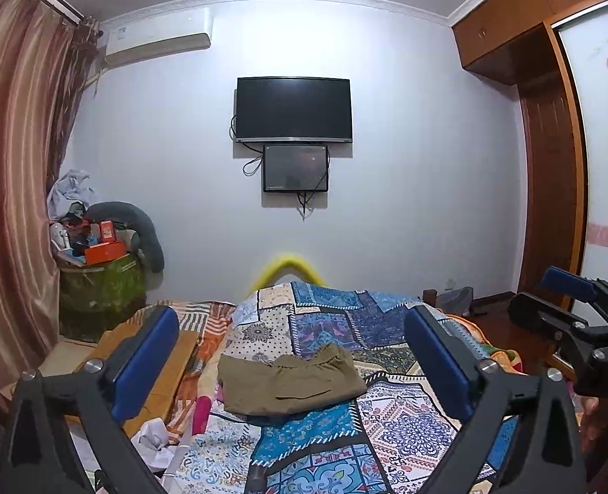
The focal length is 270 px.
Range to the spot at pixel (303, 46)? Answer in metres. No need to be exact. 1.5 m
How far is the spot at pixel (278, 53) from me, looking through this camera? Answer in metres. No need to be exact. 1.5 m
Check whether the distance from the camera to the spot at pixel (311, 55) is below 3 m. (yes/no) Yes
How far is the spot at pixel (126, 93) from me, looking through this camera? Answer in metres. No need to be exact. 1.4 m
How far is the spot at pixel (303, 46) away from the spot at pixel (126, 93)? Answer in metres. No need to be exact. 1.3 m
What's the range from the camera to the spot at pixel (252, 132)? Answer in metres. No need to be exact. 1.5 m
